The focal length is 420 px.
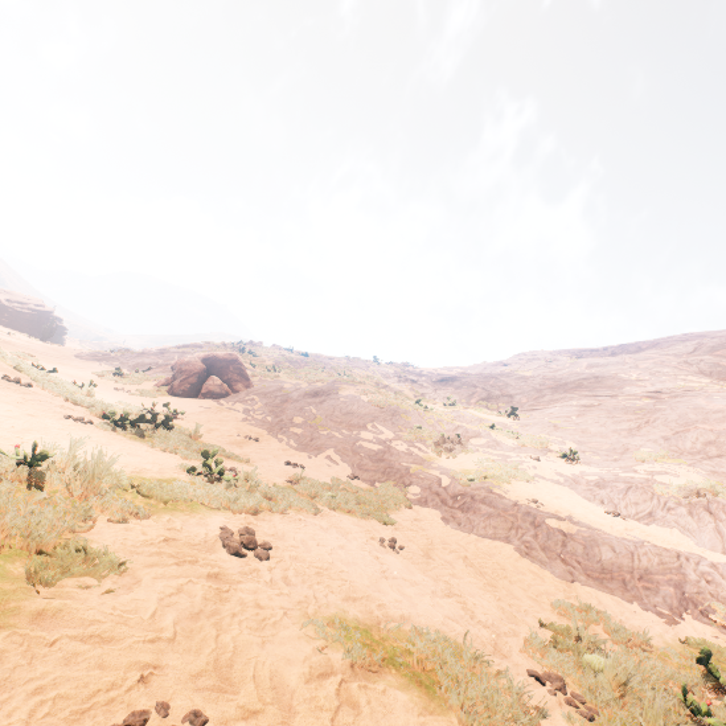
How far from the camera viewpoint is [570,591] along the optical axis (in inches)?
302

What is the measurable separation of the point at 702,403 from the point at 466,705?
19537mm

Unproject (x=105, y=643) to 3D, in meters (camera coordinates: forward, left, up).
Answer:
(2.24, 1.41, -1.53)

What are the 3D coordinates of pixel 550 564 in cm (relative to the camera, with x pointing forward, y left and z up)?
(856, -375, -406)

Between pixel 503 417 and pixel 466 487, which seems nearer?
pixel 466 487

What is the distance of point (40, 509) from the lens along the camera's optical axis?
3306 millimetres

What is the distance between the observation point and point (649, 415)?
57.4 ft

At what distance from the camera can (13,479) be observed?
3.96 m

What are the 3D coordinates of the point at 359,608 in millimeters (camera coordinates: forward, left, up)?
(4000, 44, -2355)

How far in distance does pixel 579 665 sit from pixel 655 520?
8148 millimetres

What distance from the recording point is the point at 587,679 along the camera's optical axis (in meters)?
4.16

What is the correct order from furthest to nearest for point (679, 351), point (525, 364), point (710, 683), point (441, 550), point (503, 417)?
point (525, 364), point (679, 351), point (503, 417), point (441, 550), point (710, 683)

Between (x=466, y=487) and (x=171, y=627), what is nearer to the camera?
(x=171, y=627)

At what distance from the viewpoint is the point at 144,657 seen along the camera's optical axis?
7.25 ft

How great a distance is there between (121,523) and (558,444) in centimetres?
1588

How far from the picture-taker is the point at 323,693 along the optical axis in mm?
2464

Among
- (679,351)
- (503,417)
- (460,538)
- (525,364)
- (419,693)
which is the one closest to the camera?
(419,693)

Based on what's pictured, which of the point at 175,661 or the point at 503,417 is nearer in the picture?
the point at 175,661

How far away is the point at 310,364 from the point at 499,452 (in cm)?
1650

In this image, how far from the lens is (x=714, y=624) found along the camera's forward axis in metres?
7.13

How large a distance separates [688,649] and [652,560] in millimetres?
2327

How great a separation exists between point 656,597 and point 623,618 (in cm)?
129

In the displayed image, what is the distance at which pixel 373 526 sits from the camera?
816 centimetres
